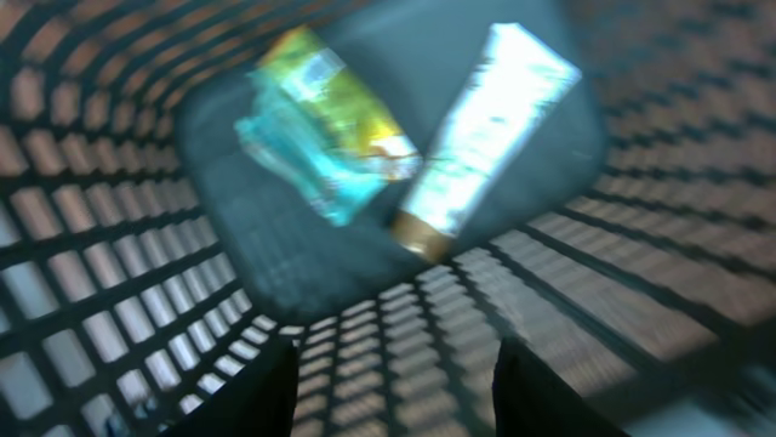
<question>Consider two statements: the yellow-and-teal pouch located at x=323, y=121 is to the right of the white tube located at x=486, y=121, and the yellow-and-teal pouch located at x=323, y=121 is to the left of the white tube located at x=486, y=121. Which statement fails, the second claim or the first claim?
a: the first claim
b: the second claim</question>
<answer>a: the first claim</answer>
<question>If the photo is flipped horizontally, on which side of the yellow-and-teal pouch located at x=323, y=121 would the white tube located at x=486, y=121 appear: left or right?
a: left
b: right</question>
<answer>a: left</answer>
